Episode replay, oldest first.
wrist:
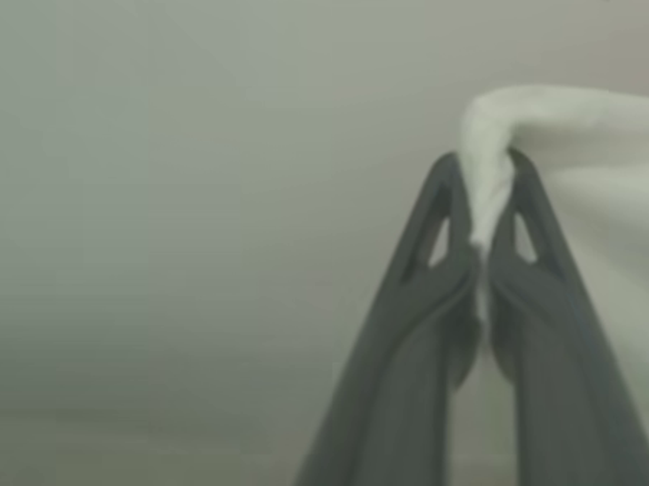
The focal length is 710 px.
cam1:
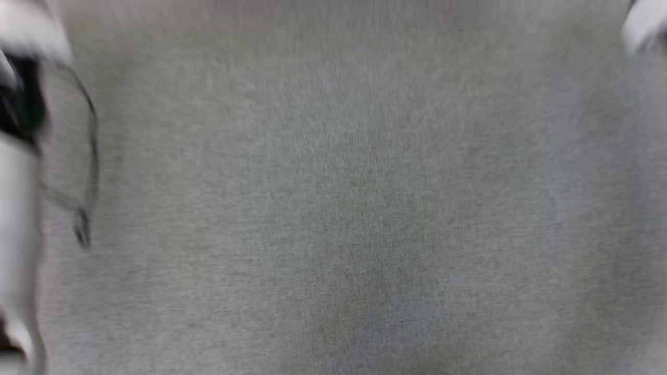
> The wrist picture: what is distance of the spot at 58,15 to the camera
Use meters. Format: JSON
{"value_m": 0.35}
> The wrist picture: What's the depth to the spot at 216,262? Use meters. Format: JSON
{"value_m": 0.41}
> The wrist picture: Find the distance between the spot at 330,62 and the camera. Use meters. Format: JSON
{"value_m": 0.33}
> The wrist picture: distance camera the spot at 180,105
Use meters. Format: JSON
{"value_m": 0.36}
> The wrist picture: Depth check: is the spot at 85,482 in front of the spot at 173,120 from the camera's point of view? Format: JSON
{"value": true}
